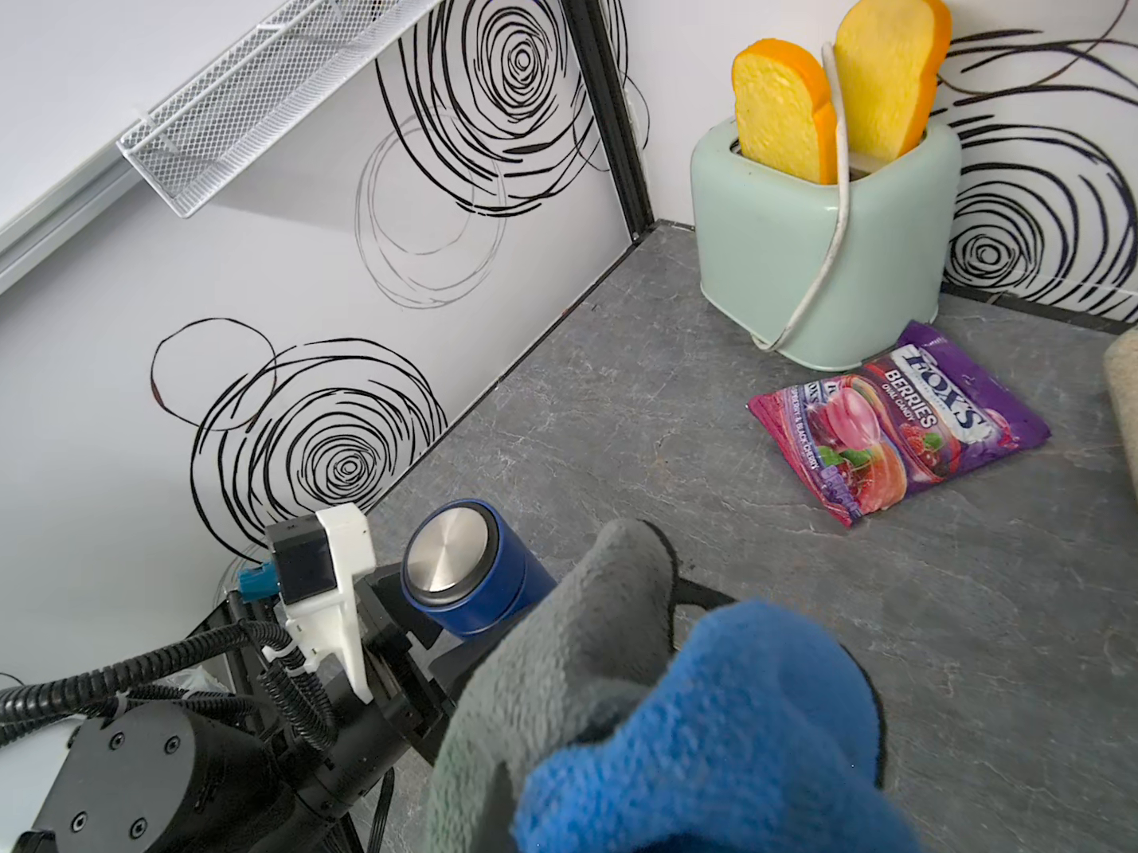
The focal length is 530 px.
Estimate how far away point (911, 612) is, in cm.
37.8
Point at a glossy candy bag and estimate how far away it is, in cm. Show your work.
Pixel: (883, 429)
Endpoints: (870, 359), (931, 486)
Apparent size = √((931 − 870)² + (486 − 359)²) = 141 px
Physical size ≈ 10.6 cm
Depth = focal length × physical size / apparent size = 530 × 10.6 / 141 = 39.8 cm
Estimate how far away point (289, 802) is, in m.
0.26
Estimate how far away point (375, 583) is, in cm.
27.6
